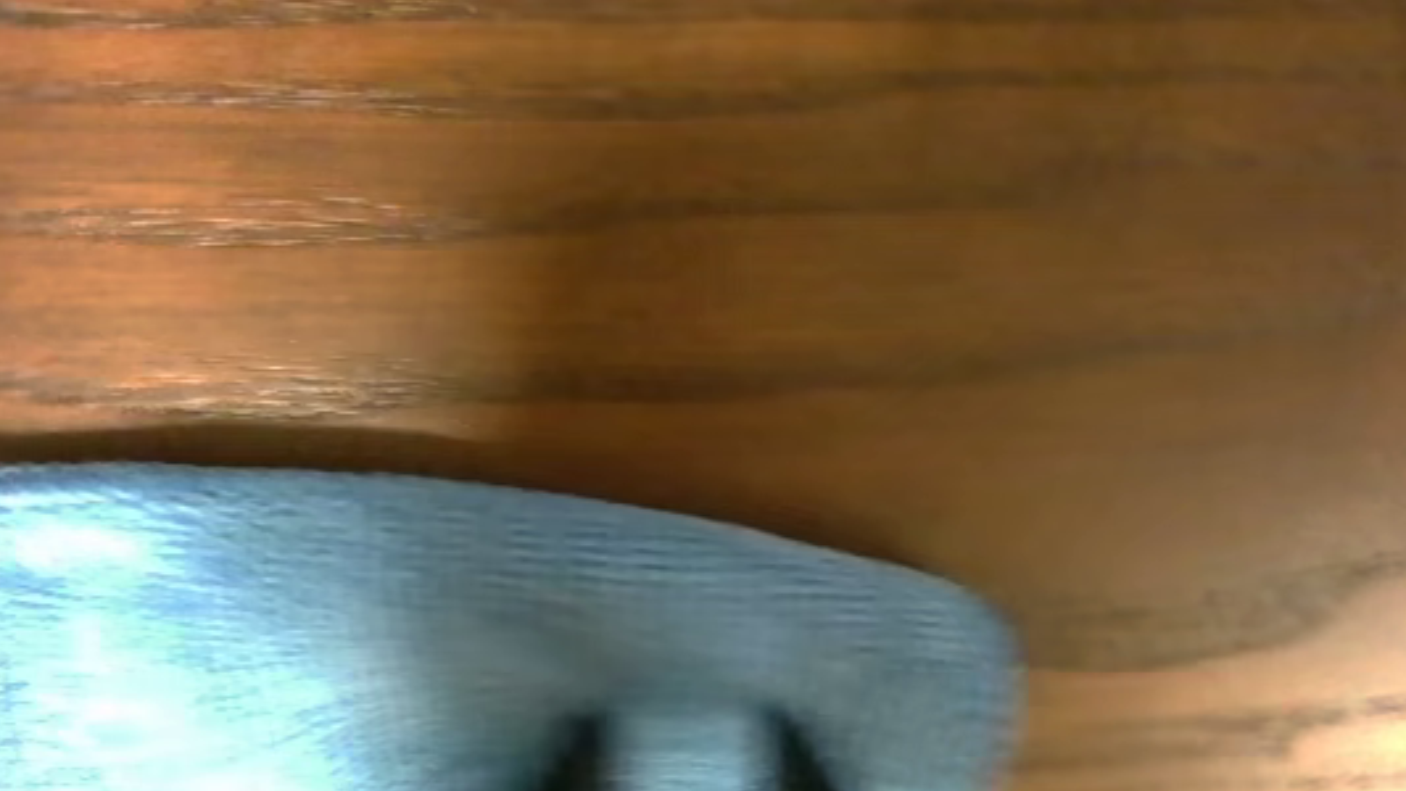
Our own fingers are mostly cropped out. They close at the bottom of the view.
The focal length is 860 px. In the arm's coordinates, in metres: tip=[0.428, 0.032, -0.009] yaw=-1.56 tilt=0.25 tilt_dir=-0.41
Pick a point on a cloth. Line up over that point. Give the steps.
Cloth: pixel (225, 681)
Going straight down, the gripper lands at: (681, 781)
Offset right in the image ≈ -0.047 m
Offset up in the image ≈ 0.014 m
Image right, in the arm's axes = (cos(yaw), sin(yaw)) = (cos(-1.56), sin(-1.56)) = (0.011, -1.000)
Image up, in the arm's axes = (-sin(yaw), cos(yaw)) = (1.000, 0.011)
Move = offset right * image right + offset up * image up = -0.047 * (0.011, -1.000) + 0.014 * (1.000, 0.011) = (0.013, 0.047) m
Goal = tip + move = (0.428, 0.032) + (0.013, 0.047) = (0.441, 0.079) m
Length of the move = sqrt(0.013^2 + 0.047^2) = 0.049 m
Lined up to begin with (within 0.02 m)? 0.049 >= 0.02, so no
